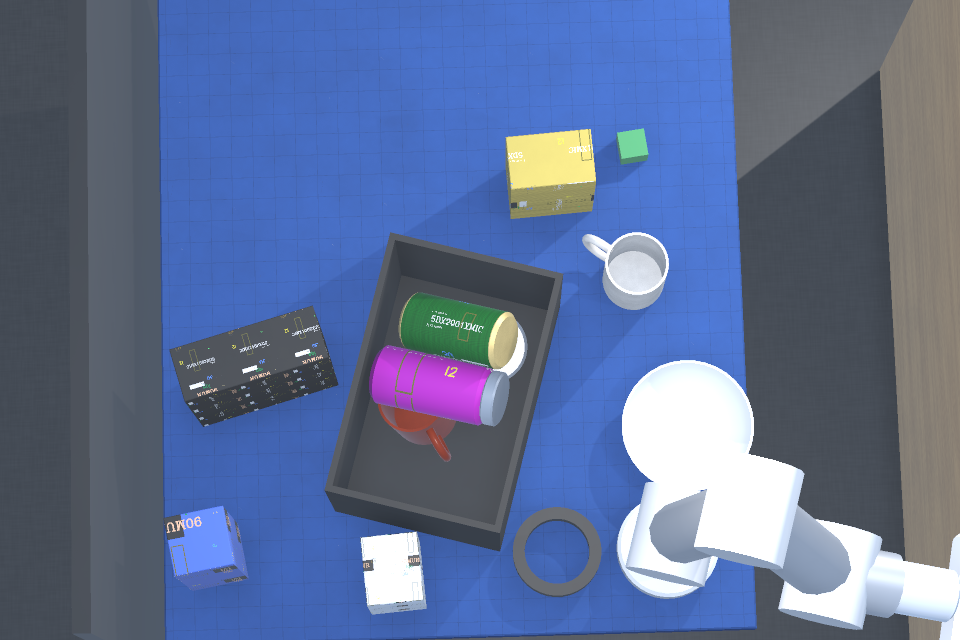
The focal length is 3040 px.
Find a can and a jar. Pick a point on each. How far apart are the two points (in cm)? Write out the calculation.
Can: at (458, 330), depth: about 338.9 cm
Jar: at (438, 386), depth: about 340.1 cm
Gap across the image: about 6.7 cm
Depth gap = 340.1 - 338.9 = 1.2 cm
Straight-line distance = sqrt(gap across the image^2 + depth gap^2) = sqrt(6.7^2 + 1.2^2) = 6.8 cm
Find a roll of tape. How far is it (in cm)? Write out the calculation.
Position in the image: (572, 520)
Edge pixels: (557, 507), (557, 596)
Apparent size = 596 - 507 = 89 px
Actual size: about 10.4 cm
Distance from the camera = focal length * actual size / apparent size = 3040 * 10.4 / 89 = 355.2 cm
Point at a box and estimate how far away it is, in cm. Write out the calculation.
Position in the image: (393, 573)
Edge pixels: (364, 576), (422, 570)
Apparent size = sqrt((422 - 364)^2 + (576 - 570)^2) = 58 px
Actual size: about 6.7 cm
Distance from the camera = focal length * actual size / apparent size = 3040 * 6.7 / 58 = 351.2 cm
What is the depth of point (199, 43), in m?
3.68
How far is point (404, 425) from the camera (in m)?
3.56
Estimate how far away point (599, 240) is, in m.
3.54
